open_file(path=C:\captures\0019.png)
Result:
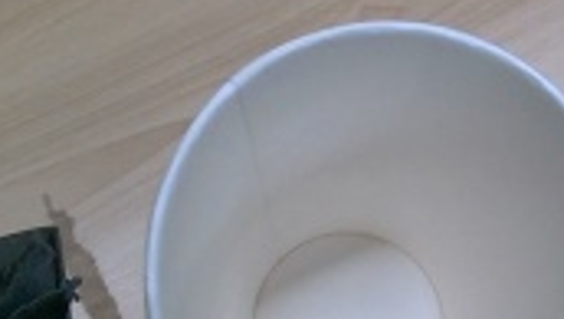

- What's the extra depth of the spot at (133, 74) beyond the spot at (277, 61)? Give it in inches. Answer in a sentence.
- The spot at (133, 74) is more remote from the camera than the spot at (277, 61) by 4.7 in.
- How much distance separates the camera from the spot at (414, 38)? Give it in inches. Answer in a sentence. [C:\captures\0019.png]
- The scene depth at the spot at (414, 38) is 5.2 in.
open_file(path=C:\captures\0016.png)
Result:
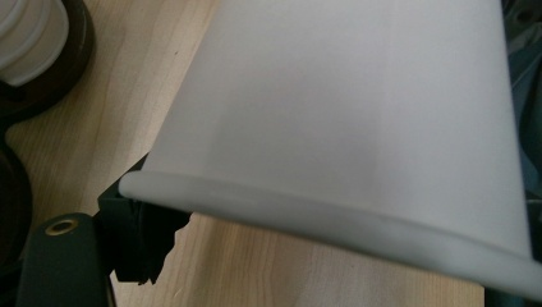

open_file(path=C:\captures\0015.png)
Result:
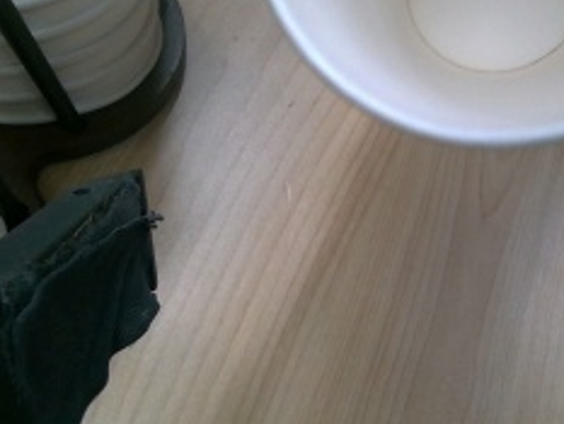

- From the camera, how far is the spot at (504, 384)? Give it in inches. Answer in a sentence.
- From the lens, the spot at (504, 384) is about 7.5 in away.
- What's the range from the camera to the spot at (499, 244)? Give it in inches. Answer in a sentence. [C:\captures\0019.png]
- Seen from the camera, the spot at (499, 244) lies at a depth of 6.6 in.
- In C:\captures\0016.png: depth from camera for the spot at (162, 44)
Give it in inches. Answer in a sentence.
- The scene depth at the spot at (162, 44) is 6.8 in.
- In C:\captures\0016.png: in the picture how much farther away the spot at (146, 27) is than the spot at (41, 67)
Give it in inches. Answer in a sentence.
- The spot at (146, 27) is farther from the camera than the spot at (41, 67) by 1.2 in.
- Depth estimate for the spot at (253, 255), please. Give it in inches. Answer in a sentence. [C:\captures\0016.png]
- Along the camera's viewing axis, the spot at (253, 255) is 6.1 in out.
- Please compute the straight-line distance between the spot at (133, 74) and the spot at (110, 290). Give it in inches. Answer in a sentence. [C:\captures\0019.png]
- In the real scene, the spot at (133, 74) and the spot at (110, 290) are separated by 2.9 in, point to point.
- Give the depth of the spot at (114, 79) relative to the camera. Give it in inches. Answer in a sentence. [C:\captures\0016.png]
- Along the camera's viewing axis, the spot at (114, 79) is 6.4 in out.
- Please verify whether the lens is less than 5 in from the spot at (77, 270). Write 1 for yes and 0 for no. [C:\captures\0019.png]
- 0
